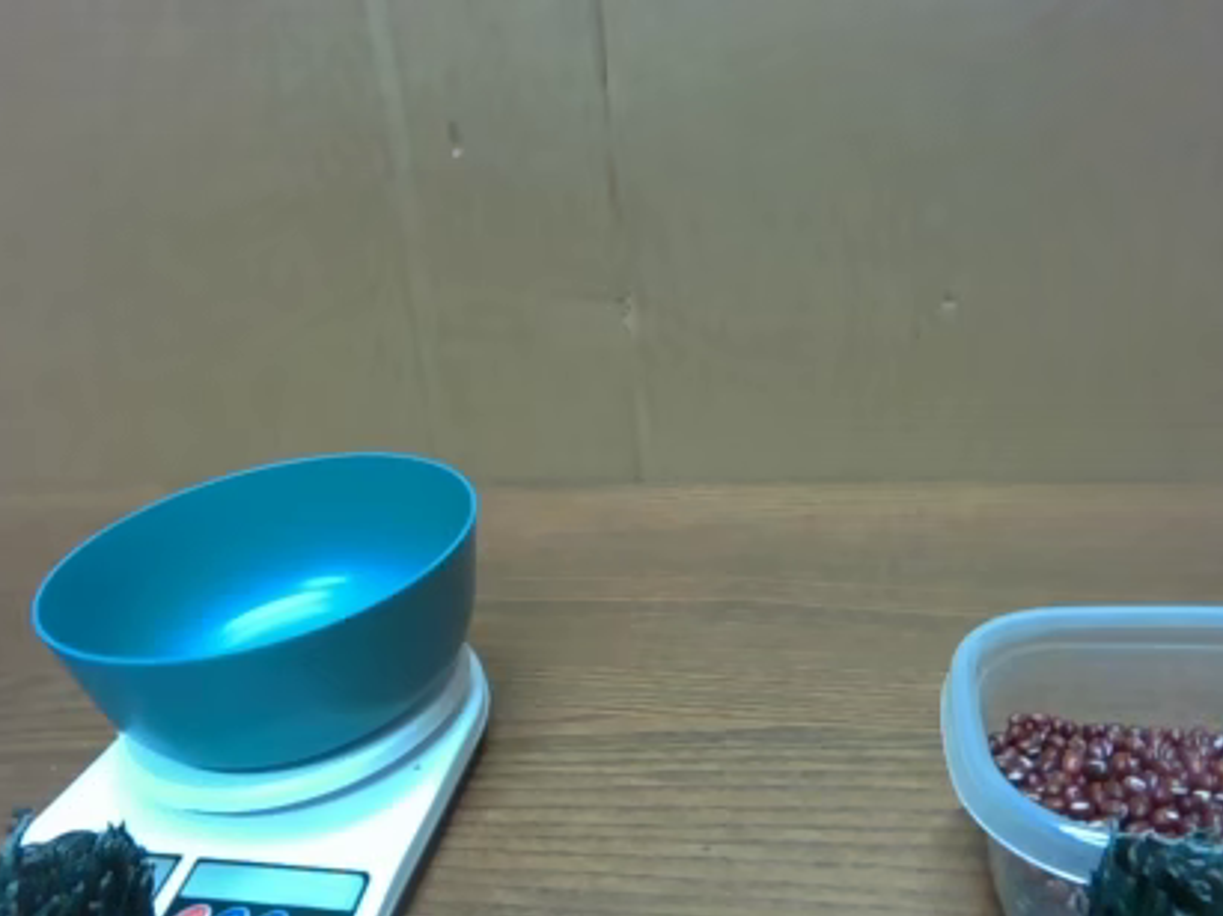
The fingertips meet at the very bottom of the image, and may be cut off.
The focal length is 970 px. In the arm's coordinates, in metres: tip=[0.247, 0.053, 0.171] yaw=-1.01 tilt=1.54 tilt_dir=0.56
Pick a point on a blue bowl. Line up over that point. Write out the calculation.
Blue bowl: pixel (257, 614)
Where the gripper would land: below the picture
Gap right in the picture ≈ -0.183 m
Gap up in the picture ≈ 0.306 m
Picture right, in the arm's axes = (cos(yaw), sin(yaw)) = (cos(-1.01), sin(-1.01)) = (0.532, -0.847)
Picture up, in the arm's axes = (-sin(yaw), cos(yaw)) = (0.847, 0.532)
Move = gap right * picture right + gap up * picture up = -0.183 * (0.532, -0.847) + 0.306 * (0.847, 0.532) = (0.162, 0.318) m
Goal = tip + move = (0.247, 0.053) + (0.162, 0.318) = (0.409, 0.371) m
Distance to move = sqrt(0.162^2 + 0.318^2) = 0.357 m
Already lined up (within 0.02 m)? 0.357 >= 0.02, so no
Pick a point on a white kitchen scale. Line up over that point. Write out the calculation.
White kitchen scale: pixel (284, 846)
Where the gripper would land: below the picture
Gap right in the picture ≈ -0.137 m
Gap up in the picture ≈ 0.183 m
Picture right, in the arm's axes = (cos(yaw), sin(yaw)) = (cos(-1.01), sin(-1.01)) = (0.532, -0.847)
Picture up, in the arm's axes = (-sin(yaw), cos(yaw)) = (0.847, 0.532)
Move = gap right * picture right + gap up * picture up = -0.137 * (0.532, -0.847) + 0.183 * (0.847, 0.532) = (0.082, 0.213) m
Goal = tip + move = (0.247, 0.053) + (0.082, 0.213) = (0.329, 0.266) m
Distance to move = sqrt(0.082^2 + 0.213^2) = 0.228 m
Already lined up (within 0.02 m)? 0.228 >= 0.02, so no
